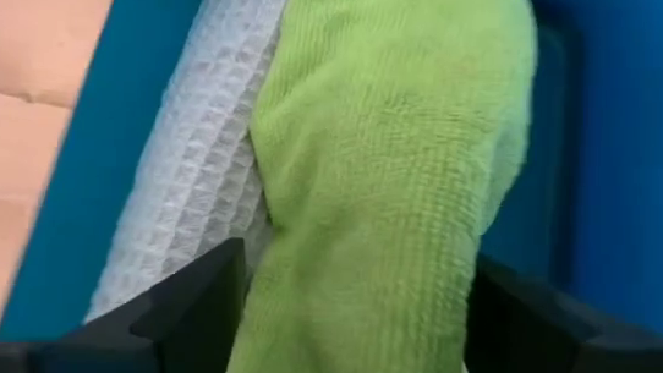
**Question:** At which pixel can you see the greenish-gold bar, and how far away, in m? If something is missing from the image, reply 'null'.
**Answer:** null

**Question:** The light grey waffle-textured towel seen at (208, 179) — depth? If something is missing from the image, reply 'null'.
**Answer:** About 0.109 m.

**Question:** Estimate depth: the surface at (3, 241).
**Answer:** Roughly 0.162 m.

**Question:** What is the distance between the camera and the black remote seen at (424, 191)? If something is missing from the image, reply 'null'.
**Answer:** null

